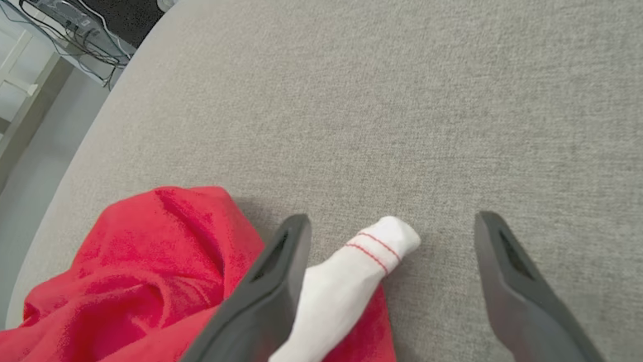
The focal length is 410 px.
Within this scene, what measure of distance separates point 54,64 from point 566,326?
177.4cm

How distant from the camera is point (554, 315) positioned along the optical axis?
70mm

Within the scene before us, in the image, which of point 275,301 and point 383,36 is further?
point 383,36

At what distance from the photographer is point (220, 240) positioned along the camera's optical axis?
7.34 inches

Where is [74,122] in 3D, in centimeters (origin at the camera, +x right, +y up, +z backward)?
(-80.7, 19.5, -145.1)

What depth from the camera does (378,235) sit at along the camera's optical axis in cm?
14.2

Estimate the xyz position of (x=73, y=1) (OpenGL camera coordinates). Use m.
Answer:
(-0.638, 0.467, -1.111)

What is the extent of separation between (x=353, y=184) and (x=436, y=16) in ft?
0.316

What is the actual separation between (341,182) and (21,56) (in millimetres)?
1704

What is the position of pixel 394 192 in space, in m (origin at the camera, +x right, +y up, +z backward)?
(0.031, -0.005, -0.171)

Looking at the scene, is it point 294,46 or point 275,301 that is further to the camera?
point 294,46

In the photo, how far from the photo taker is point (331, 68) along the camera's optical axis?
0.232 m

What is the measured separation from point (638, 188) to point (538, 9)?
3.51 inches

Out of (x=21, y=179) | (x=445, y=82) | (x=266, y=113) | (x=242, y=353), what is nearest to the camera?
(x=242, y=353)

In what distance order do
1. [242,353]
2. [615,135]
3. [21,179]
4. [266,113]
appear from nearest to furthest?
1. [242,353]
2. [615,135]
3. [266,113]
4. [21,179]

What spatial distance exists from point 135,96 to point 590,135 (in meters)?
0.393

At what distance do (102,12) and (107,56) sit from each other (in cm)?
13.4

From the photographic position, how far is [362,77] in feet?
0.695

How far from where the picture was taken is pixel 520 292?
0.076 m

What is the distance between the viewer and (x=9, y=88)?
1.483 meters

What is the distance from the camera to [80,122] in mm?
1434

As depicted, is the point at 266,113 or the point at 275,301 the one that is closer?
the point at 275,301

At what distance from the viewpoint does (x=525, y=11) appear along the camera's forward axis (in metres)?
0.161
